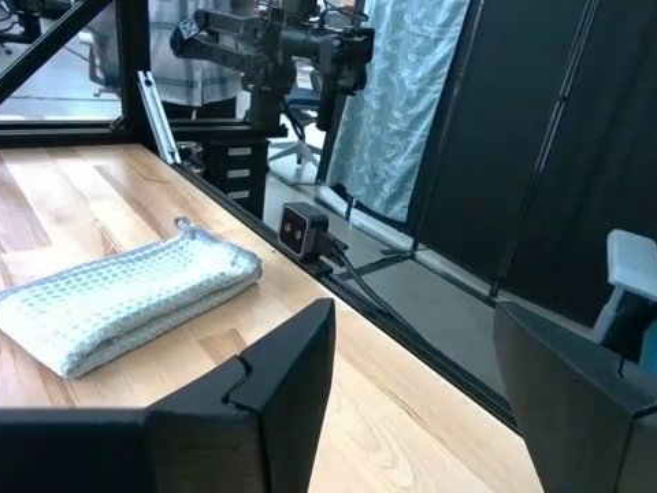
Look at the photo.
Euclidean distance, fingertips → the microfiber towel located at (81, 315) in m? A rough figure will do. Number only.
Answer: 0.30
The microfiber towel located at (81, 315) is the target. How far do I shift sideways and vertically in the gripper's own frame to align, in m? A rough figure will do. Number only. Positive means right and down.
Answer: [-0.22, 0.09]
